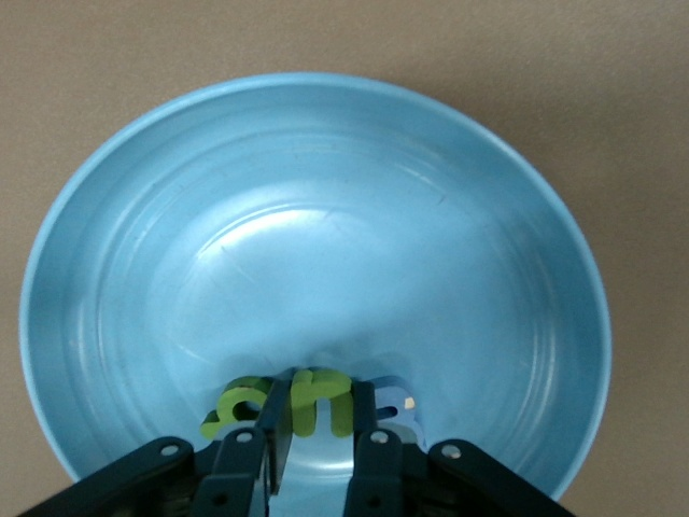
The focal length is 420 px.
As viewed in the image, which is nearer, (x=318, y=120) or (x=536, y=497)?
(x=536, y=497)

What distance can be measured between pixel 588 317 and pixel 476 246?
1.65 inches

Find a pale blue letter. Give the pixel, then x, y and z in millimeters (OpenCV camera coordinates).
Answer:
[394, 394], at (18, 50, 158)

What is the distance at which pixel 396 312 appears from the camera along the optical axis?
157mm

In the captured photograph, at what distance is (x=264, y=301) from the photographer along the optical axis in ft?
0.516

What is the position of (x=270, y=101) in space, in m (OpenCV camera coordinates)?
(-0.023, -0.047, 0.121)

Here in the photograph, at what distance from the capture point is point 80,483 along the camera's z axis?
0.317 feet

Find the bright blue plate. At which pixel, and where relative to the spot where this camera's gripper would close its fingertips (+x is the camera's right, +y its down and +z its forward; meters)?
(322,204), offset (0.001, -0.083, -0.018)

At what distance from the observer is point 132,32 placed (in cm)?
13.7

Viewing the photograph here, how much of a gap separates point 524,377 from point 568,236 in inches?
2.38

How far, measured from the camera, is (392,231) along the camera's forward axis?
14.8 cm

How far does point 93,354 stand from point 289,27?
138mm

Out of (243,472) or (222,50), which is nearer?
(243,472)

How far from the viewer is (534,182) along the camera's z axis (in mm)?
119

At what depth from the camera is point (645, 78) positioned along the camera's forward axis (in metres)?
0.135

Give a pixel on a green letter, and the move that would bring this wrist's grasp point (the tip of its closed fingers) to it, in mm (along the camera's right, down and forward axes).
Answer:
[242,405], offset (-31, -6, 0)

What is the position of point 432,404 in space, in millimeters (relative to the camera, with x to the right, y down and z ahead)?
(34, 57, 167)

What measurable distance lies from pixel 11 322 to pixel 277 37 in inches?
6.07

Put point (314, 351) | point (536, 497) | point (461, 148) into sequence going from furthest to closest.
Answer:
point (314, 351), point (461, 148), point (536, 497)

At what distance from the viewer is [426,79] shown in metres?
0.138
